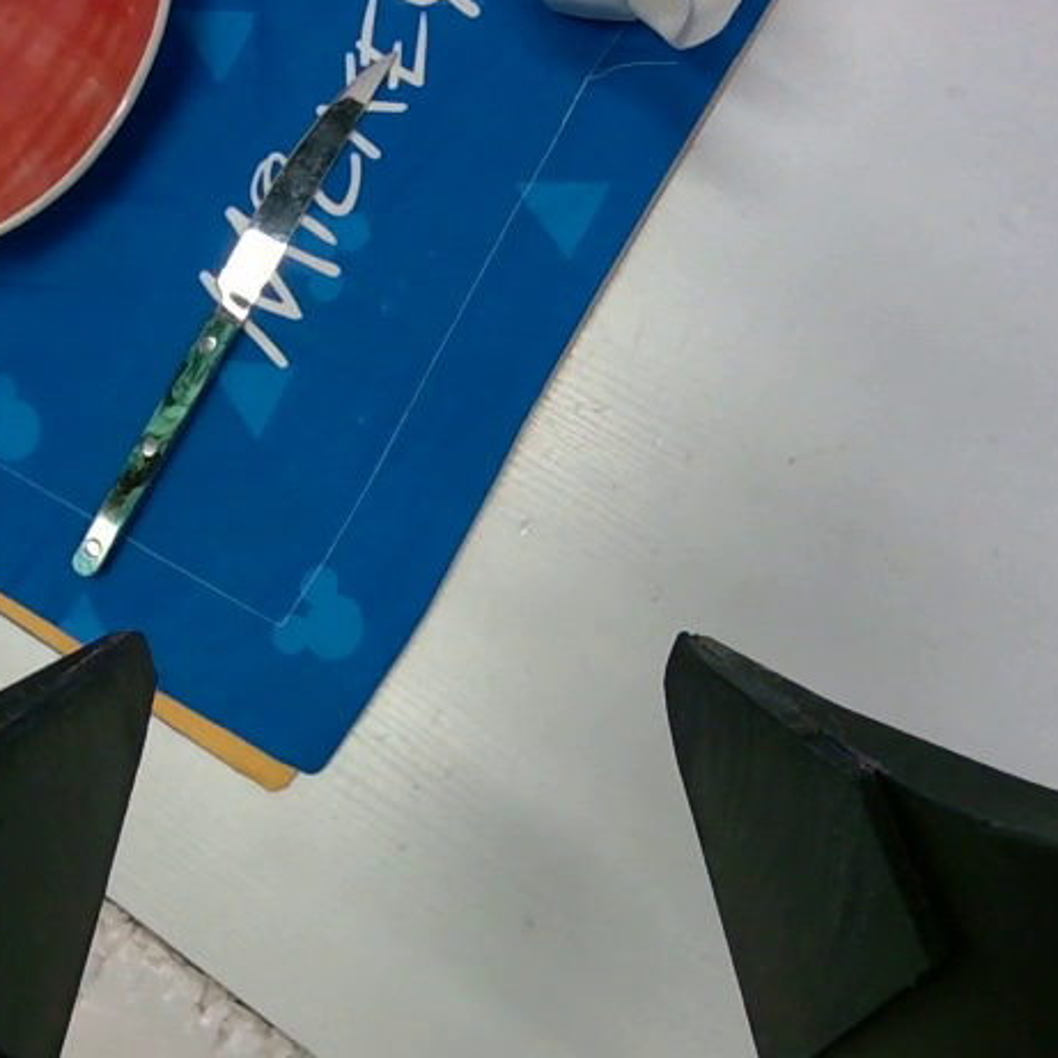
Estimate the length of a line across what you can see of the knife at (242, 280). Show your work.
Physical size ≈ 22.5 cm
Opposite edges: (77, 572), (363, 69)
Size in pixels = √((363 - 77)² + (572 - 69)²) = 579 px
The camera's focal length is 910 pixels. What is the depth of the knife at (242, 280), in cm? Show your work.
Distance = focal length · physical size / size in pixels = 910 · 22.5 / 579 = 35.4 cm
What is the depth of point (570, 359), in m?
0.334
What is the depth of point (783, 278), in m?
0.323
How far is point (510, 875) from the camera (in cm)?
33.4
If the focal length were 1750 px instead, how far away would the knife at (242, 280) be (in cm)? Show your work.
Distance = focal length · physical size / size in pixels = 1750 · 22.5 / 579 = 68.0 cm
